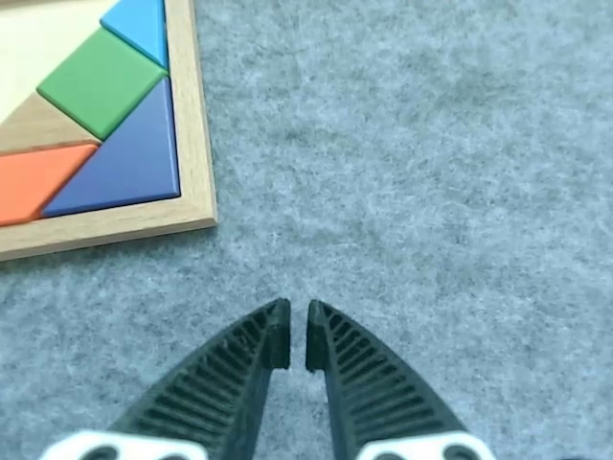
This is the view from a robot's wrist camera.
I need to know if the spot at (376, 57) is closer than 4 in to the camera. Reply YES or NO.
NO
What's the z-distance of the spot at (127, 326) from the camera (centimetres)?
Roughly 14.9 cm.
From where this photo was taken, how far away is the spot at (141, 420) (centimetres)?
Around 8.0 cm.
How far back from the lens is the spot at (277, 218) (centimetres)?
15.8 cm, roughly.
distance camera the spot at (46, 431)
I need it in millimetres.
About 140 mm.
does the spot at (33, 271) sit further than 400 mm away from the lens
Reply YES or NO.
NO
